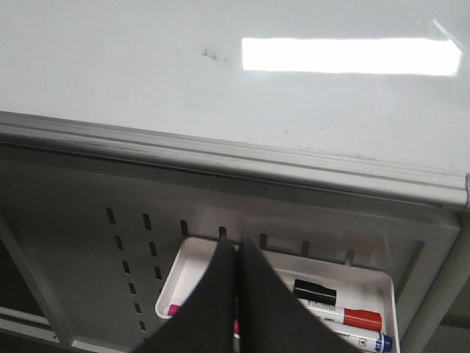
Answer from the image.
**Question:** Suppose you drive the end effector forward by 4.2 inches. Would you still come up short of the marker tray located at (367, 282)?
**Answer:** Yes

**Question:** Which way should you move, and how far in each direction, so you point directly at the marker tray located at (367, 282)? Roughly is fine.
**Answer:** 5 inches right, then 6 inches down

